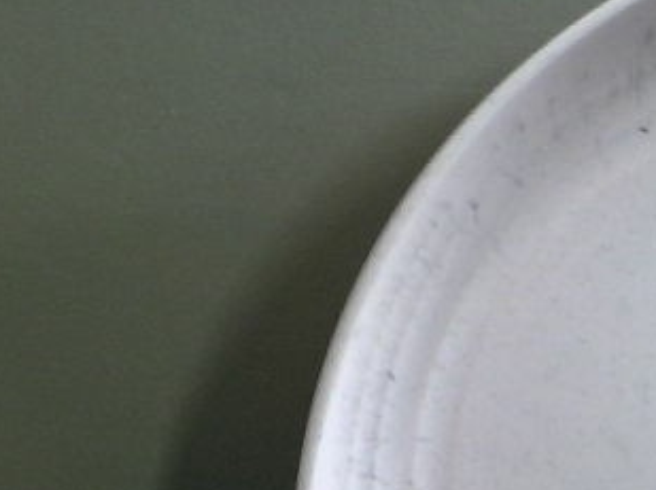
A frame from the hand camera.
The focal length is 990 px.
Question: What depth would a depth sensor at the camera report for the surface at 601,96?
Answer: The surface at 601,96 is at a depth of 19.1 centimeters.

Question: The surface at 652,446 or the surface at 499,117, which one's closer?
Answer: In this photo, of the surface at 499,117 and the surface at 652,446, the one closer to the camera is the surface at 499,117.

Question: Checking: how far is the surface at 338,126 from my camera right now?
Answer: By my estimate, the surface at 338,126 is 19.5 centimeters from the camera.

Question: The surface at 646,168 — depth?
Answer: The scene depth at the surface at 646,168 is 20.1 centimeters.

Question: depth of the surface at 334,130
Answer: The surface at 334,130 has a depth from the camera of 19.5 centimeters.

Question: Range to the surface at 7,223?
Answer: Seen from the camera, the surface at 7,223 lies at a depth of 18.1 centimeters.

